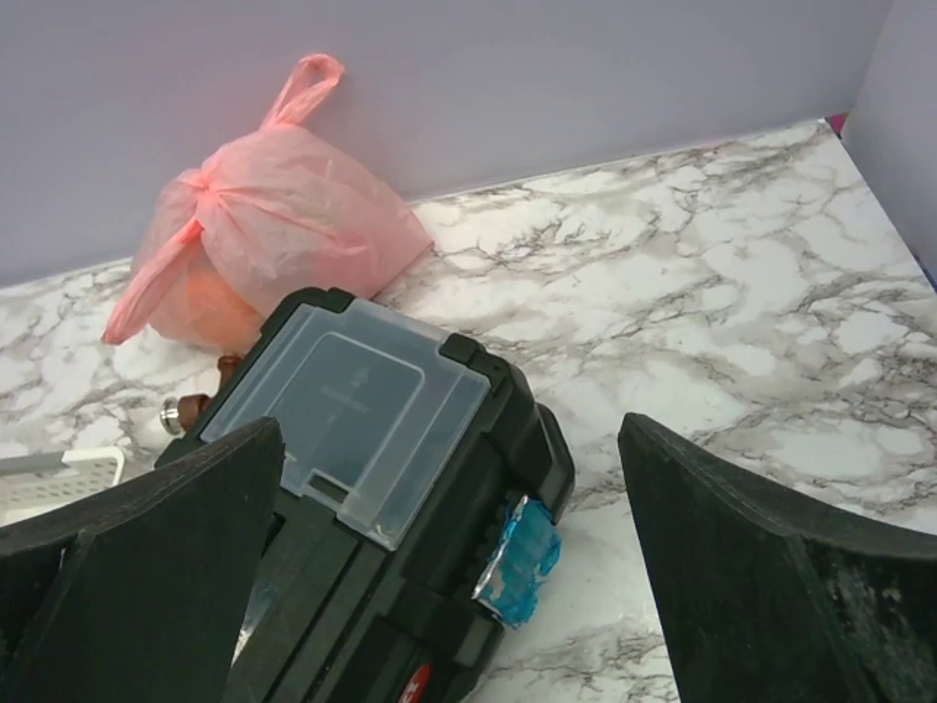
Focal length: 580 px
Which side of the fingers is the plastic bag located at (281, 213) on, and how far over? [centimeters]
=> 16.6 to the left
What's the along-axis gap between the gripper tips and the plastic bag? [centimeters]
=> 35.7
